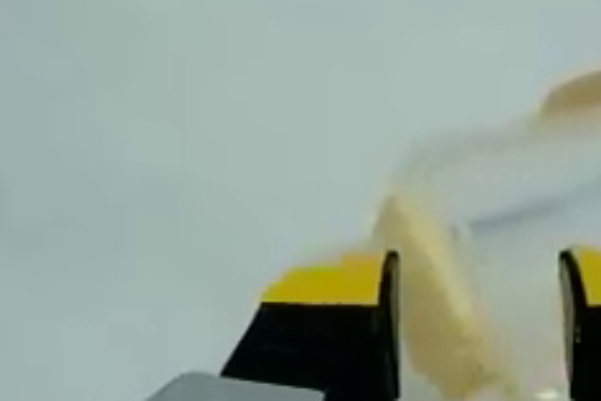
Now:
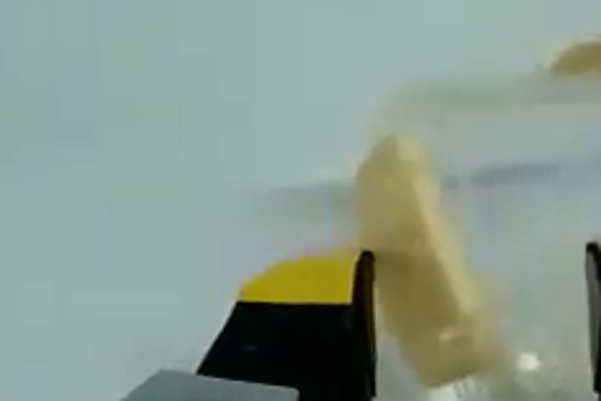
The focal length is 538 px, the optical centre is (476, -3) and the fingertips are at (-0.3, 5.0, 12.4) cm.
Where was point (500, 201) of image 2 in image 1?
[508, 240]
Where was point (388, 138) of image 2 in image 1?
[394, 195]
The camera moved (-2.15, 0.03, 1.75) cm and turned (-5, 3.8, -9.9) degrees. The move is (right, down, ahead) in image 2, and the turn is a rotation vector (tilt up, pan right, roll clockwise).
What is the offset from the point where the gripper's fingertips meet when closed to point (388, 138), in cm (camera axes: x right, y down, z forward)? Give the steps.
Same point in image 1: (394, 195)
Lens distortion: too large to triangulate
Estimated depth ≈ 13.4 cm
Right of the camera = (x − centre x) × depth / focal length = (388 − 476) × 13.4 / 538 = -2.2 cm
Down from the camera = (y − centre y) × depth / focal length = (138 − (-3)) × 13.4 / 538 = 3.5 cm
Offset = (right, down, depth) − fingertips = (-2.2, 3.5, 13.4) − (-0.3, 5.0, 12.4) = (-1.9, -1.5, 1.0) cm
Between the fingers? maybe
